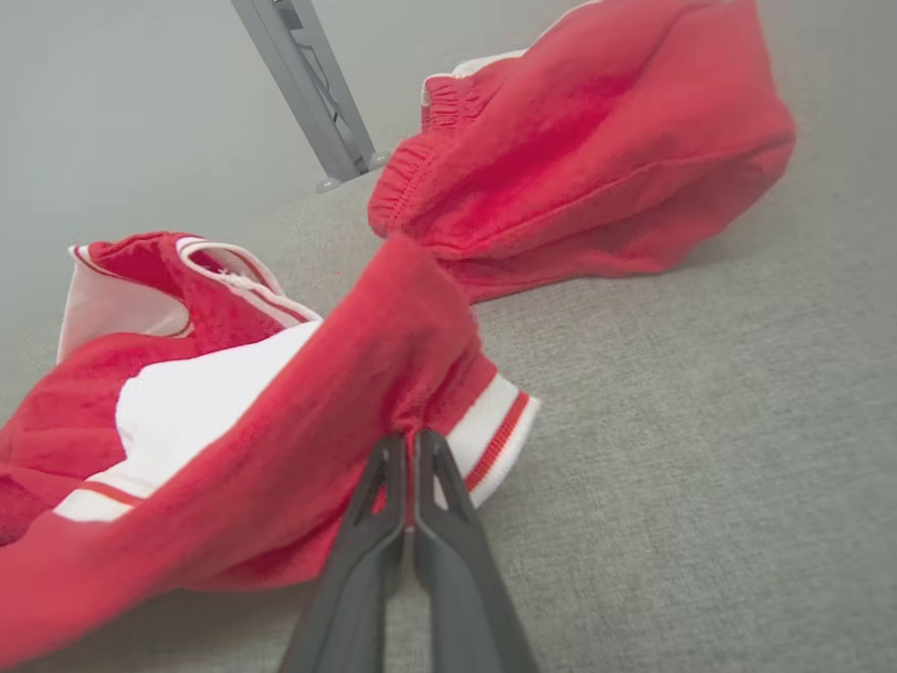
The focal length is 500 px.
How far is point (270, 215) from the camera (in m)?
0.342
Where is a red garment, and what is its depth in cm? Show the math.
Pixel: (599, 147)
Endpoints: (369, 220), (774, 88)
Span in pixels = √((774 − 369)² + (220 − 88)²) = 426 px
Actual span ≈ 13.2 cm
Distance from the camera = focal length × actual span ÷ span in pixels = 500 × 13.2 ÷ 426 = 15.5 cm
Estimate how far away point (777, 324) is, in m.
0.149
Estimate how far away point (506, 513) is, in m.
0.143
